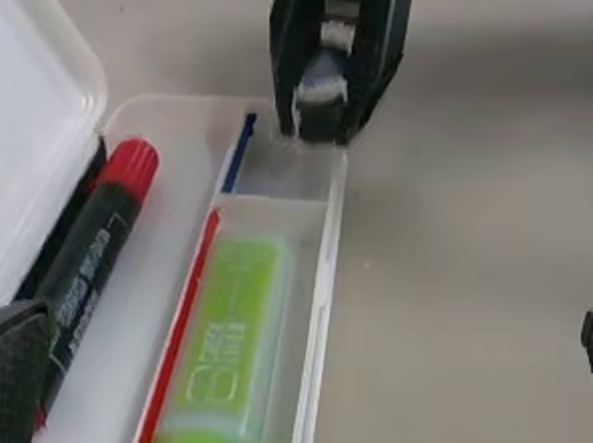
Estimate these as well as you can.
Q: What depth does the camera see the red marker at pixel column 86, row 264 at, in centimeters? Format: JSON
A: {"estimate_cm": 22.5}
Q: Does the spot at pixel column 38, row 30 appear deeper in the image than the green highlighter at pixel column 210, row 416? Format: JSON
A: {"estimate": true}
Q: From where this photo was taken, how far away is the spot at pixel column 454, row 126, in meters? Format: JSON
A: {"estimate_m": 0.316}
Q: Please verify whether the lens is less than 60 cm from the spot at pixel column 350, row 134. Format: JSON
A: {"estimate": true}
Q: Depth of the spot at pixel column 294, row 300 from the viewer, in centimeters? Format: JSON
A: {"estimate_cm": 23.4}
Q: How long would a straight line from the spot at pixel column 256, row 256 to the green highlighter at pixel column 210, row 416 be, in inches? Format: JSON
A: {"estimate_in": 2.4}
